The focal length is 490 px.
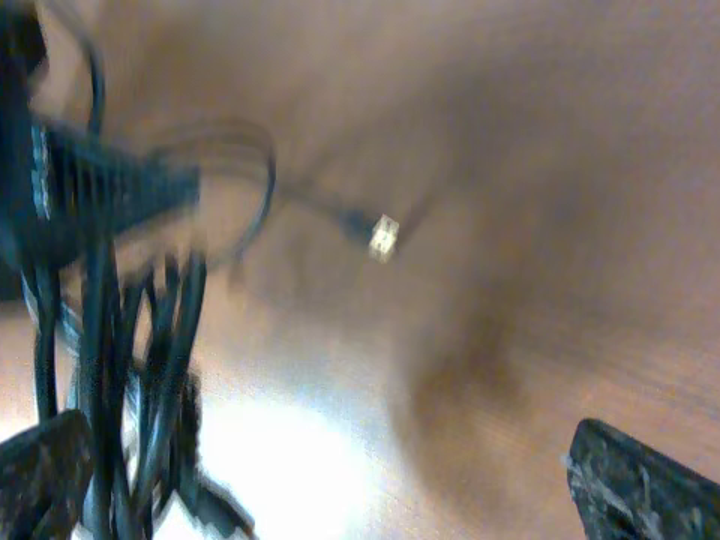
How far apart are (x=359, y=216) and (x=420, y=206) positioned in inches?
1.74

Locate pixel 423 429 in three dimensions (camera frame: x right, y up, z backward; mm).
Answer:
(31, -78, -239)

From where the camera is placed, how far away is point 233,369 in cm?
33.9

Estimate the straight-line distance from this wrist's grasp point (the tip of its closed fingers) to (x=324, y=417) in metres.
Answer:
0.19

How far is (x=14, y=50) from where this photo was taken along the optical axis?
21.1cm

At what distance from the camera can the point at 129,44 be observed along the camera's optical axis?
65.3 centimetres

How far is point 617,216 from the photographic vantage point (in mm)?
210

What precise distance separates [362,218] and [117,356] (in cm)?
16.6

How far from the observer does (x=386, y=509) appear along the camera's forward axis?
0.24m

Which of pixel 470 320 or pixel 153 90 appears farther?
pixel 153 90

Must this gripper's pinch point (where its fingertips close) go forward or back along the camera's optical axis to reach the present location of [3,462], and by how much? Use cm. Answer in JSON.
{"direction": "back", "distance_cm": 2.5}

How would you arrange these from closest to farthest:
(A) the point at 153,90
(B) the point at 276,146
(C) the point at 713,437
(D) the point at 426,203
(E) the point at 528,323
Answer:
(C) the point at 713,437 < (E) the point at 528,323 < (D) the point at 426,203 < (B) the point at 276,146 < (A) the point at 153,90

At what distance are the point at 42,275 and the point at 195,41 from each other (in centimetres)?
42.1

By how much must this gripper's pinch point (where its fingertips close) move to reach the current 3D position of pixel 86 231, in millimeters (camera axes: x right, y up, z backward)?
(-102, 49, -90)

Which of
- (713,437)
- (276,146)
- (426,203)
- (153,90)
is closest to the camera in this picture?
(713,437)

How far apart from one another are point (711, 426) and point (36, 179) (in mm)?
261

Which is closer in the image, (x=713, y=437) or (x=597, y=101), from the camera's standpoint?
(x=713, y=437)

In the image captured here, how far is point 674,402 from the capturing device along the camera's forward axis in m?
0.18

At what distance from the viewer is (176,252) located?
429mm

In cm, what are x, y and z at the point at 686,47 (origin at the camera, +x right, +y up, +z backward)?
(13.7, 9.4, -21.0)

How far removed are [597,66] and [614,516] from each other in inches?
8.35

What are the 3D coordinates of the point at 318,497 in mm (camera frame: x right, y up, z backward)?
(-23, -125, -267)

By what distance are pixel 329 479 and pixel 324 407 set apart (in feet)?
0.13

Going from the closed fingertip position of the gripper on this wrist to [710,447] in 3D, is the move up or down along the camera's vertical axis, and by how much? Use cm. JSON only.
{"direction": "down", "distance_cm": 2.7}

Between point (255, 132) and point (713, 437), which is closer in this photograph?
point (713, 437)

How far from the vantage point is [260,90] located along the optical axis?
0.41 meters

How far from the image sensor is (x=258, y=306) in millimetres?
339
